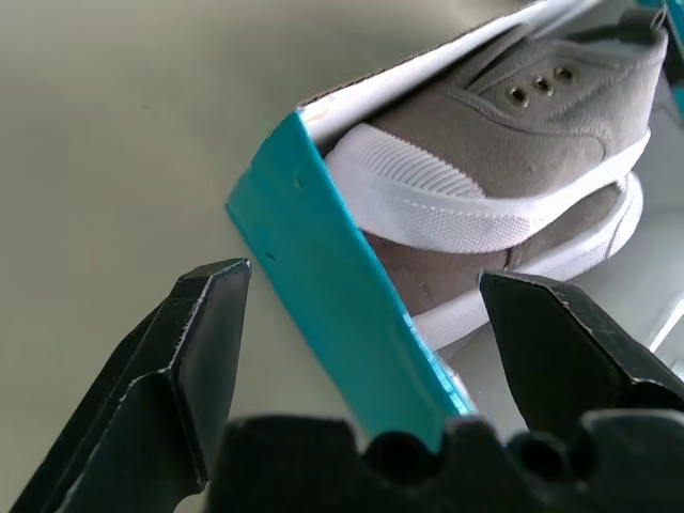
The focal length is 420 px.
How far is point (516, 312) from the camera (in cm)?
8.5
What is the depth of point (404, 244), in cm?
12.4
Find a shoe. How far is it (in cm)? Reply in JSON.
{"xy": [473, 162], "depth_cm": 12.0}
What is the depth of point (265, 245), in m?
0.14
